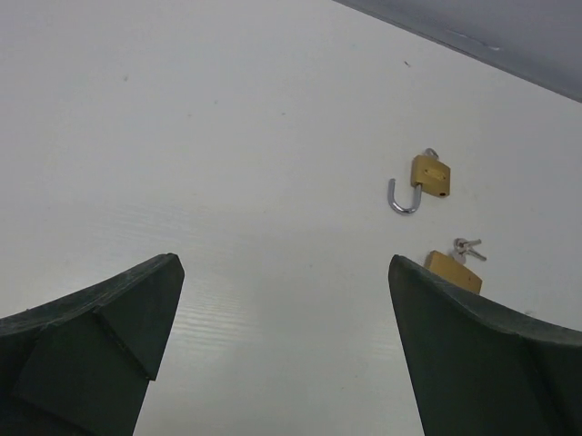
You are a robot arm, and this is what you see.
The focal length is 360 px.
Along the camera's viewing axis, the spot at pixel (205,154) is 36 cm out.
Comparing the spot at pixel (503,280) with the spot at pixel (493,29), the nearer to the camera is the spot at pixel (503,280).
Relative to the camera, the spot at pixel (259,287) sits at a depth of 32 cm.
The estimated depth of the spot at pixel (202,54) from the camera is 40 cm.
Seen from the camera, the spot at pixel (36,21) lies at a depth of 35 cm.
